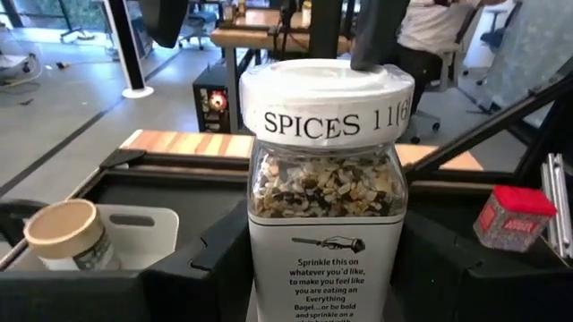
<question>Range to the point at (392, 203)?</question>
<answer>That's 7.5 cm.</answer>
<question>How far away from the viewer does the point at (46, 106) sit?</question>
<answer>I'd say 278.4 cm.</answer>
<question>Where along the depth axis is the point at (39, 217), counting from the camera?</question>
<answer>Looks like 28.6 cm.</answer>
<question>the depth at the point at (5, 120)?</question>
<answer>The camera is 253.6 cm from the point at (5, 120).</answer>
